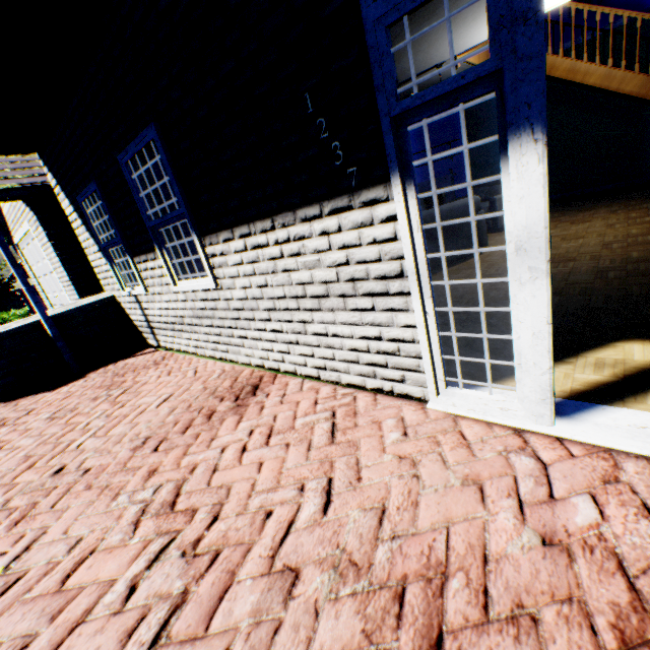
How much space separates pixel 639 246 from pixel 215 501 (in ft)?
18.1

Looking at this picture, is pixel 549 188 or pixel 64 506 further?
pixel 549 188

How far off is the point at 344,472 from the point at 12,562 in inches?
82.0

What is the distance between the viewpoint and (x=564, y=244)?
5.04 metres

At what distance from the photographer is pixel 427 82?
257 inches

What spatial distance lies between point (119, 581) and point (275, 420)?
134cm

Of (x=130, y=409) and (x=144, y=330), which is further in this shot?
(x=144, y=330)

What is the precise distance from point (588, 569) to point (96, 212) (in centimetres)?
666

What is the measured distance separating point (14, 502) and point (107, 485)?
0.79 meters

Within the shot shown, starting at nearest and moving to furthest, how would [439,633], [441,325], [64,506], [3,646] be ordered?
1. [439,633]
2. [3,646]
3. [64,506]
4. [441,325]

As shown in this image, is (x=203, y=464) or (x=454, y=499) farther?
(x=203, y=464)

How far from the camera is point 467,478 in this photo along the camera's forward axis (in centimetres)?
178

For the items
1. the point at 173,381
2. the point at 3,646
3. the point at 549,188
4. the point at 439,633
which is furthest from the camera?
the point at 549,188

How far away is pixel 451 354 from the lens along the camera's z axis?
285 cm

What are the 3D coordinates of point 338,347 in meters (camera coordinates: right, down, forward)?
(0.11, 0.19, 2.72)

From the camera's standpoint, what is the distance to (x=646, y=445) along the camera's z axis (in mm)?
1586

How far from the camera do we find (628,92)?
246 inches

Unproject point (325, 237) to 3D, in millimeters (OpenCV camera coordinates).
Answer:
(4, -625, 2312)

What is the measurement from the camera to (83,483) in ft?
8.32

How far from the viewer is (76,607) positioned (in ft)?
5.28

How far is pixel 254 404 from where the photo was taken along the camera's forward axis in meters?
3.08

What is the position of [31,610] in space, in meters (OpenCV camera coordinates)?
(-1.49, 1.45, 1.65)

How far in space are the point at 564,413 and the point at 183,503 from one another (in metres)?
2.41
